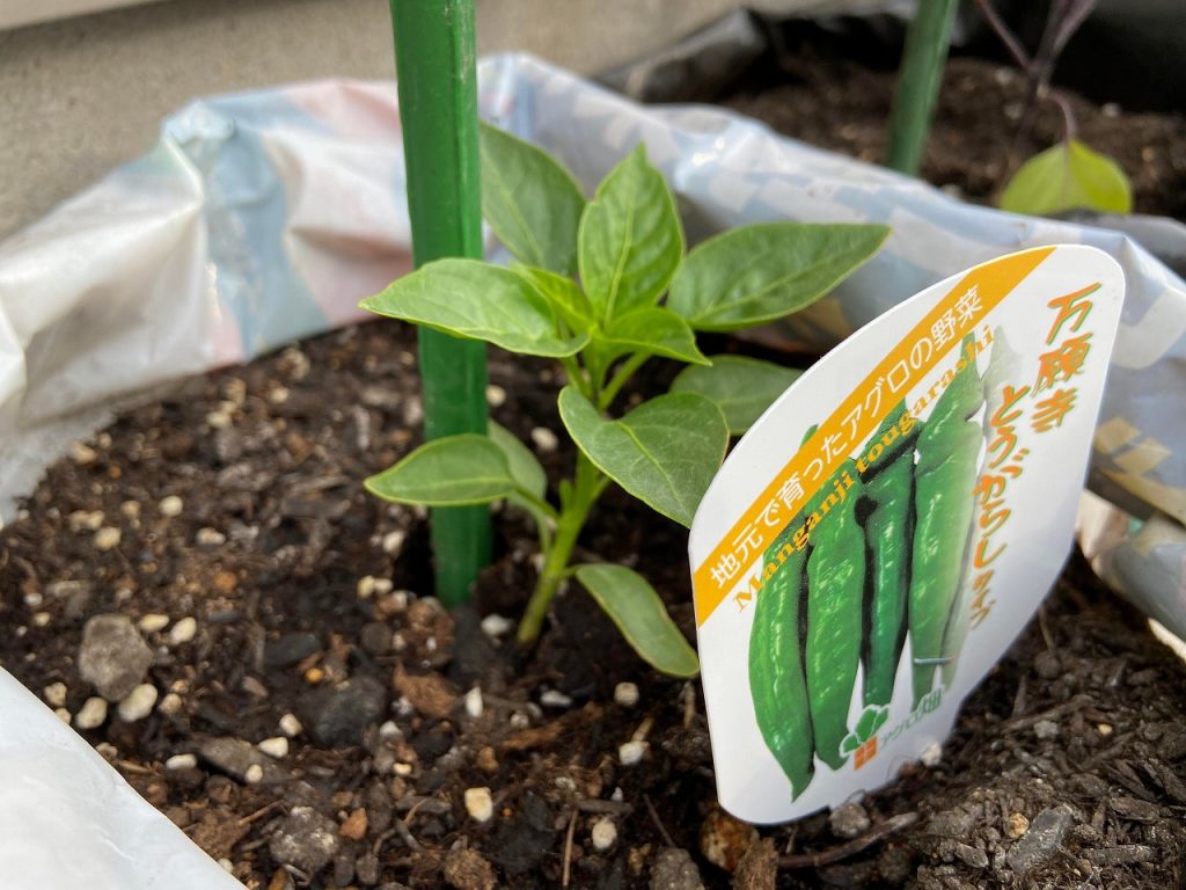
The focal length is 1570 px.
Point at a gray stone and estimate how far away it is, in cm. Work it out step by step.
Position in the image: (112, 655)
Edge pixels: (105, 613), (121, 698)
Size in pixels = sqrt((121 - 105)**2 + (698 - 613)**2) = 86 px
True size ~ 2.0 cm
Distance from the camera = focal length * true size / size in pixels = 1570 * 2.0 / 86 = 36.5 cm
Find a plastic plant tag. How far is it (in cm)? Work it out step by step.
Position in the image: (898, 526)
Edge pixels: (727, 805), (1069, 246)
Size in pixels = sqrt((1069 - 727)**2 + (805 - 246)**2) = 655 px
True size ~ 13.4 cm
Distance from the camera = focal length * true size / size in pixels = 1570 * 13.4 / 655 = 32.1 cm
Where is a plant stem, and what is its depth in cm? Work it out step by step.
Position in the image: (562, 547)
Edge pixels: (525, 644), (591, 461)
Size in pixels = sqrt((591 - 525)**2 + (644 - 461)**2) = 195 px
True size ~ 4.7 cm
Distance from the camera = focal length * true size / size in pixels = 1570 * 4.7 / 195 = 37.8 cm
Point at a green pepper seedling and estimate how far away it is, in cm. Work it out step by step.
Position in the image: (599, 345)
Edge pixels: (528, 640), (660, 175)
Size in pixels = sqrt((660 - 528)**2 + (640 - 175)**2) = 483 px
True size ~ 11.0 cm
Distance from the camera = focal length * true size / size in pixels = 1570 * 11.0 / 483 = 35.8 cm
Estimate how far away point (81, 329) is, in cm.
41.4
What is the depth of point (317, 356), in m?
0.469
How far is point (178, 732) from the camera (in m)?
0.370
